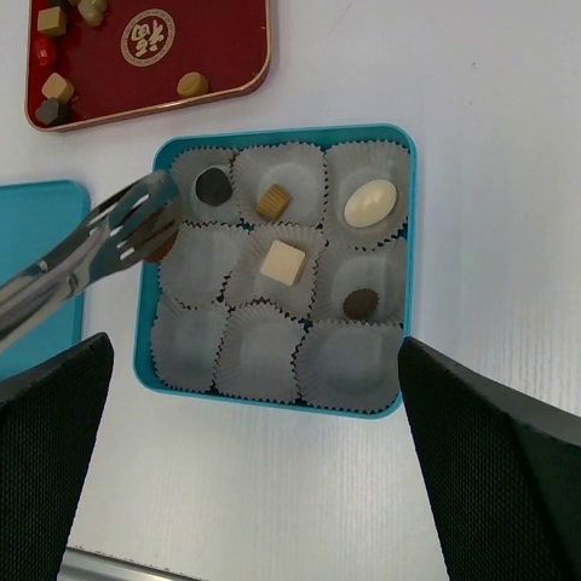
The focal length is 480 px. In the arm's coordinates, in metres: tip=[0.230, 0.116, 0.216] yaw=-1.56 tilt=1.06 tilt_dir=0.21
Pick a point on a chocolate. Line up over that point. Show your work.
Chocolate: at (361, 303)
Spot straight below the gripper: (350, 356)
Error right in the image ≈ 0.009 m
Error up in the image ≈ 0.036 m
Image right, in the arm's axes = (cos(yaw), sin(yaw)) = (cos(-1.56), sin(-1.56)) = (0.011, -1.000)
Image up, in the arm's axes = (-sin(yaw), cos(yaw)) = (1.000, 0.011)
Move = error right × image right + error up × image up = 0.009 × (0.011, -1.000) + 0.036 × (1.000, 0.011) = (0.036, -0.009) m
Goal = tip + move = (0.230, 0.116) + (0.036, -0.009) = (0.266, 0.107) m
Length of the move = √(0.036² + (-0.009)²) = 0.037 m
Lined up to begin with (within 0.02 m)? 0.037 ≥ 0.02, so no
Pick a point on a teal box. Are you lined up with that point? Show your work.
Teal box: at (326, 138)
Spot straight below the gripper: (350, 356)
Error right in the image ≈ -0.007 m
Error up in the image ≈ 0.148 m
Image right, in the arm's axes = (cos(yaw), sin(yaw)) = (cos(-1.56), sin(-1.56)) = (0.011, -1.000)
Image up, in the arm's axes = (-sin(yaw), cos(yaw)) = (1.000, 0.011)
Move = error right × image right + error up × image up = -0.007 × (0.011, -1.000) + 0.148 × (1.000, 0.011) = (0.148, 0.009) m
Goal = tip + move = (0.230, 0.116) + (0.148, 0.009) = (0.378, 0.125) m
Length of the move = √(0.148² + 0.009²) = 0.148 m
Lined up (within 0.02 m)? 0.148 ≥ 0.02, so no
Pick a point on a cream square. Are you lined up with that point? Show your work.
Cream square: at (282, 265)
Spot straight below the gripper: (350, 356)
Error right in the image ≈ -0.045 m
Error up in the image ≈ 0.065 m
Image right, in the arm's axes = (cos(yaw), sin(yaw)) = (cos(-1.56), sin(-1.56)) = (0.011, -1.000)
Image up, in the arm's axes = (-sin(yaw), cos(yaw)) = (1.000, 0.011)
Move = error right × image right + error up × image up = -0.045 × (0.011, -1.000) + 0.065 × (1.000, 0.011) = (0.065, 0.046) m
Goal = tip + move = (0.230, 0.116) + (0.065, 0.046) = (0.295, 0.162) m
Length of the move = √(0.065² + 0.046²) = 0.080 m
Lined up (within 0.02 m)? 0.080 ≥ 0.02, so no
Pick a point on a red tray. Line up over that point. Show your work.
Red tray: at (218, 39)
Spot straight below the gripper: (350, 356)
Error right in the image ≈ -0.105 m
Error up in the image ≈ 0.268 m
Image right, in the arm's axes = (cos(yaw), sin(yaw)) = (cos(-1.56), sin(-1.56)) = (0.011, -1.000)
Image up, in the arm's axes = (-sin(yaw), cos(yaw)) = (1.000, 0.011)
Move = error right × image right + error up × image up = -0.105 × (0.011, -1.000) + 0.268 × (1.000, 0.011) = (0.267, 0.108) m
Goal = tip + move = (0.230, 0.116) + (0.267, 0.108) = (0.497, 0.224) m
Length of the move = √(0.267² + 0.108²) = 0.288 m
Lined up to begin with (within 0.02 m)? 0.288 ≥ 0.02, so no
